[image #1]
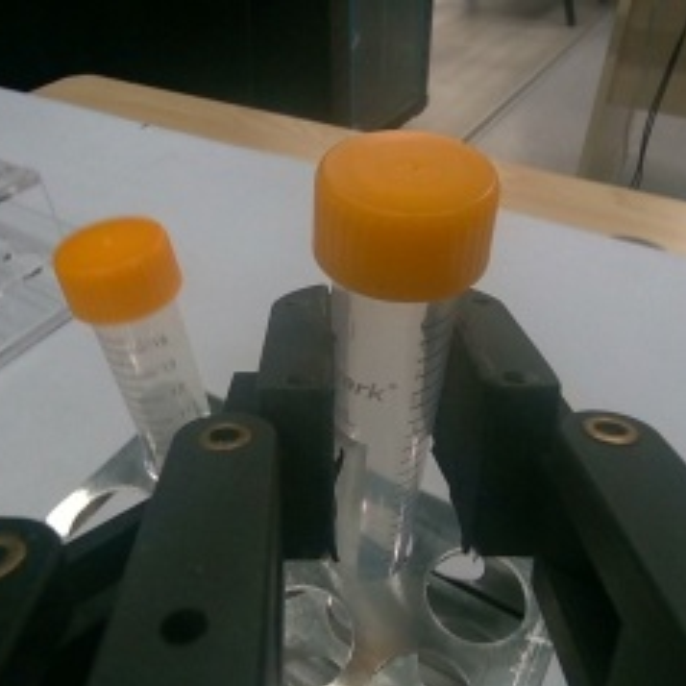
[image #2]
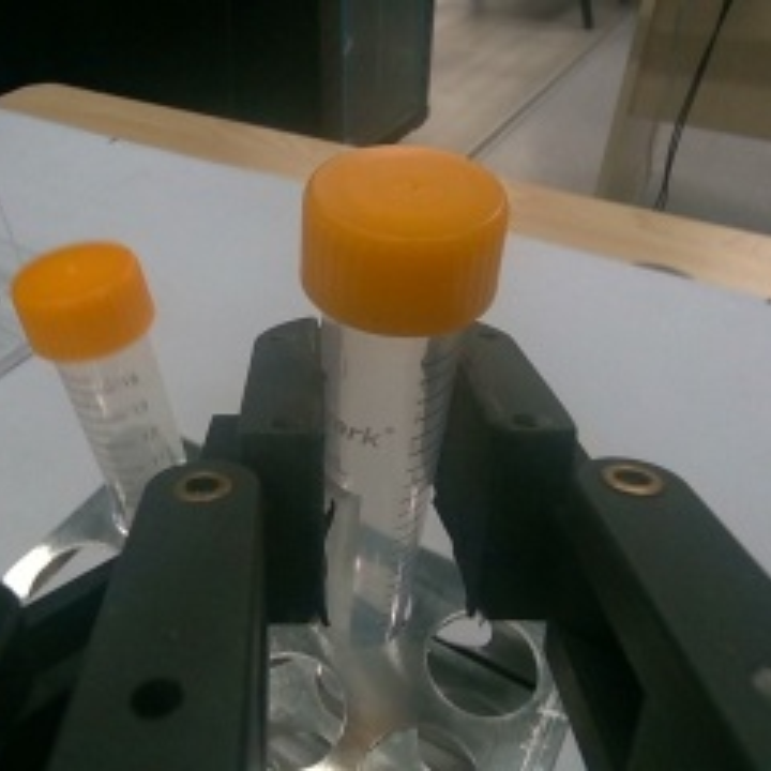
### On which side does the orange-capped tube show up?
left

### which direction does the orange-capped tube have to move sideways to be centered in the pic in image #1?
right

